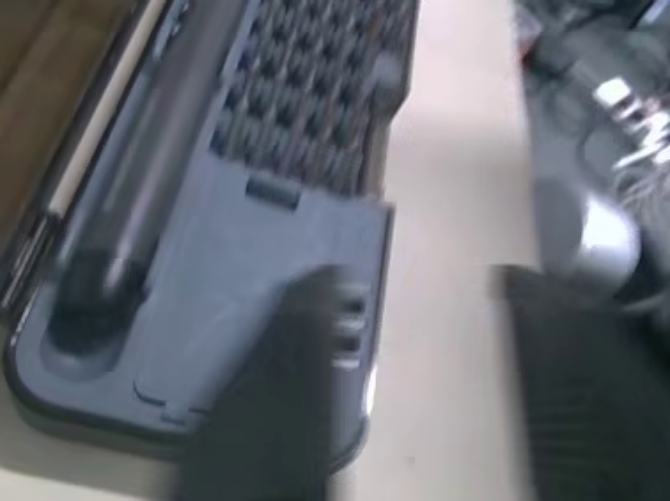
Question: Let me know the depth of the spot at pixel (273, 238). Answer in m. Reply in plain English.
Answer: The spot at pixel (273, 238) lies at roughly 0.192 m from the camera.

Question: Let me know the depth of the spot at pixel (328, 38). Answer in m. Reply in plain English.
Answer: The spot at pixel (328, 38) lies at roughly 0.237 m from the camera.

Question: Let me know the depth of the spot at pixel (16, 36). Answer in m. Reply in plain English.
Answer: The spot at pixel (16, 36) lies at roughly 0.203 m from the camera.

Question: Let me know the depth of the spot at pixel (36, 16). Answer in m. Reply in plain English.
Answer: The spot at pixel (36, 16) lies at roughly 0.209 m from the camera.

Question: Let me know the depth of the spot at pixel (366, 98). Answer in m. Reply in plain English.
Answer: The spot at pixel (366, 98) lies at roughly 0.229 m from the camera.

Question: Let me know the depth of the spot at pixel (20, 188). Answer in m. Reply in plain English.
Answer: The spot at pixel (20, 188) lies at roughly 0.182 m from the camera.

Question: what depth is the spot at pixel (452, 16) at
Answer in m. Reply in plain English.
Answer: Looking through the camera, the spot at pixel (452, 16) is about 0.293 m away.

